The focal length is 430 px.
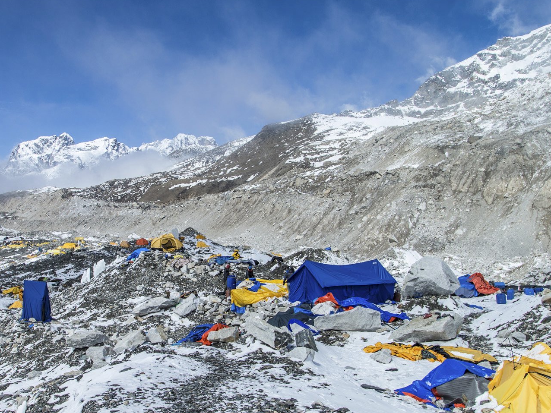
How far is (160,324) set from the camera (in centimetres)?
1560

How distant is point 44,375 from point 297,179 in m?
50.7

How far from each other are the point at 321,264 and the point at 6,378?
41.2ft

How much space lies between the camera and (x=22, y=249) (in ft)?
164

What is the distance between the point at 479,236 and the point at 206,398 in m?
31.6

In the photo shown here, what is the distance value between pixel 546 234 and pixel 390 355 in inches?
993

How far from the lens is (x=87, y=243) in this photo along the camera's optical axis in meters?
55.4

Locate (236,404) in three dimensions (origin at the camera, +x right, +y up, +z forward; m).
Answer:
(-0.75, -3.64, 7.96)

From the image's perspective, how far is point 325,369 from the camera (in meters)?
11.1

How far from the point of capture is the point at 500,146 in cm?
4161

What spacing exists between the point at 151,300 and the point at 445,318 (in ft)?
35.3

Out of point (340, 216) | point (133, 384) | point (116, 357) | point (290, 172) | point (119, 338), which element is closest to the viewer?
point (133, 384)

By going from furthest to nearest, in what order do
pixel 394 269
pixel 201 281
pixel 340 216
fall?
pixel 340 216, pixel 394 269, pixel 201 281

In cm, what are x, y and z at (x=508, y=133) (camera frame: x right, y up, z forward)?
(2151, 683, 4451)

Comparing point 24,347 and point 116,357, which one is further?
point 24,347

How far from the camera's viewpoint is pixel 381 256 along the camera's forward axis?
34.3 meters

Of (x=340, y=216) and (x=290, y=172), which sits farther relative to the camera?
(x=290, y=172)

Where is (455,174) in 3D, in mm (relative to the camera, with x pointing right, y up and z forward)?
(15812, 2899, 41713)

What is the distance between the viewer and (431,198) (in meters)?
40.6

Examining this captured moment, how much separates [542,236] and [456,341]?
22.2m

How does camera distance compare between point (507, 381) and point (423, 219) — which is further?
point (423, 219)

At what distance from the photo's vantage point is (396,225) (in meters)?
39.4

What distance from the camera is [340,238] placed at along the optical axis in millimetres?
43012
